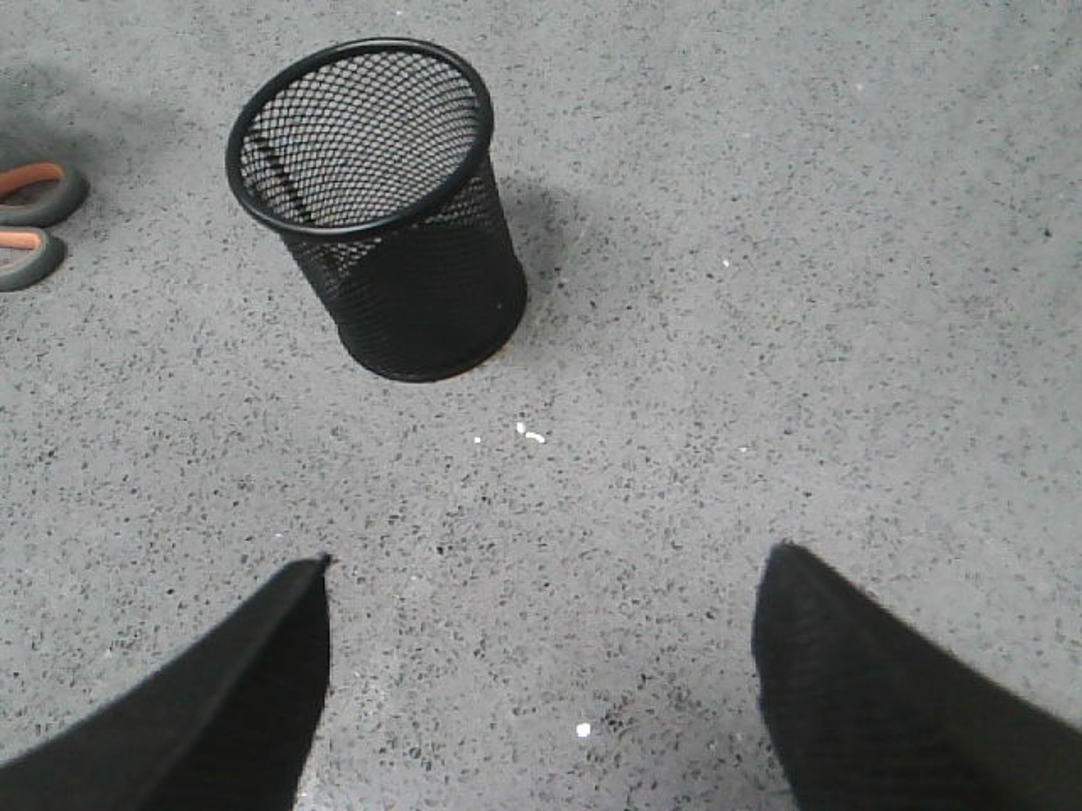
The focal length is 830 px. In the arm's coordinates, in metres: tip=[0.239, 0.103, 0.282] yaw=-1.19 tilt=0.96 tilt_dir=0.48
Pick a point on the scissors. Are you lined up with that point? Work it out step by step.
Scissors: at (24, 168)
Spot straight below the gripper: (635, 790)
Offset right in the picture ~ -0.280 m
Offset up in the picture ~ 0.294 m
Picture right, in the arm's axes = (cos(yaw), sin(yaw)) = (cos(-1.19), sin(-1.19)) = (0.372, -0.928)
Picture up, in the arm's axes = (-sin(yaw), cos(yaw)) = (0.928, 0.372)
Move = offset right * picture right + offset up * picture up = -0.280 * (0.372, -0.928) + 0.294 * (0.928, 0.372) = (0.169, 0.369) m
Goal = tip + move = (0.239, 0.103) + (0.169, 0.369) = (0.408, 0.472) m
Length of the move = sqrt(0.169**2 + 0.369**2) = 0.406 m
Lined up (within 0.02 m)? 0.406 >= 0.02, so no
